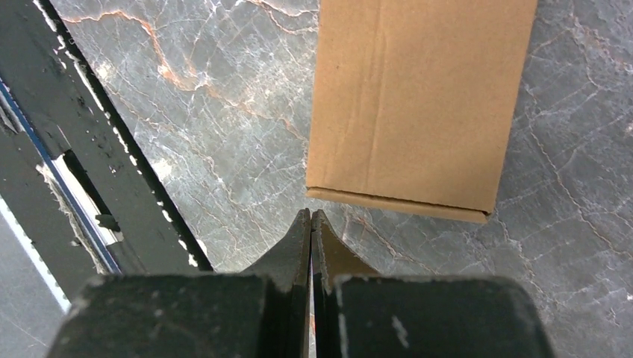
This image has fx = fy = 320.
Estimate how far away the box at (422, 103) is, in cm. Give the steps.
True size: about 8.0 cm
Edge pixels: (314, 94), (512, 111)
Size in pixels = sqrt((512 - 314)^2 + (111 - 94)^2) = 199 px
Distance = focal length * true size / size in pixels = 320 * 8.0 / 199 = 12.9 cm
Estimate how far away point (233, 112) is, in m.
0.18
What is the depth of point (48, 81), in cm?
20.8
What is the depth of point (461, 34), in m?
0.12
